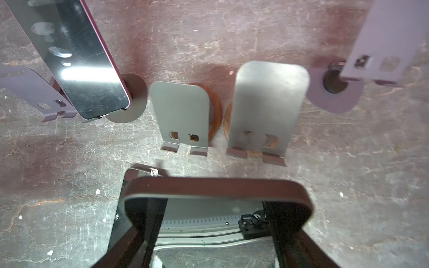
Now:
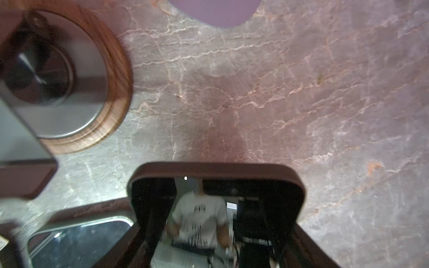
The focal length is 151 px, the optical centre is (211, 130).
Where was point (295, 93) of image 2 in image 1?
[378, 153]
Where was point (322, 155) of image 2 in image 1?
[399, 198]
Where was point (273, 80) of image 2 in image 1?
[362, 143]
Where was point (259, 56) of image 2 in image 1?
[354, 129]
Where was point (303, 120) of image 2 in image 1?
[383, 171]
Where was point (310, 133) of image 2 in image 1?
[389, 181]
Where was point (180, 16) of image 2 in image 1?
[312, 105]
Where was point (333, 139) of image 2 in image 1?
[408, 189]
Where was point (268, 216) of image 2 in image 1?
on the gripper
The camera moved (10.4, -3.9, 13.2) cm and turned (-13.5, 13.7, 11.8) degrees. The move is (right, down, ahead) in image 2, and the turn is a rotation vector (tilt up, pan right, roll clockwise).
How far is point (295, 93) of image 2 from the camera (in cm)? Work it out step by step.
In image 1: (378, 153)
Lens distortion: small
Without the rotation = (378, 153) rotated by (13.5, -13.7, -11.8) degrees = (313, 91)
Disparity in x = 313 - 295 = 18 px
Pixels from centre = 313 - 211 = 102 px
Depth = (focal length * move right - pixels from centre * move ahead) / disparity = (151 * 10.4 - 102 * 13.2) / 18 = (1570.4 - 1346.4) / 18 = 224 / 18 = 12.4 cm
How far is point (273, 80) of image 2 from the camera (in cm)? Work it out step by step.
In image 1: (362, 143)
Lens distortion: small
Without the rotation = (362, 143) rotated by (13.5, -13.7, -11.8) degrees = (302, 85)
Disparity in x = 302 - 273 = 29 px
Pixels from centre = 302 - 211 = 91 px
Depth = (focal length * move right - pixels from centre * move ahead) / disparity = (151 * 10.4 - 91 * 13.2) / 29 = (1570.4 - 1201.2) / 29 = 369.2 / 29 = 12.7 cm
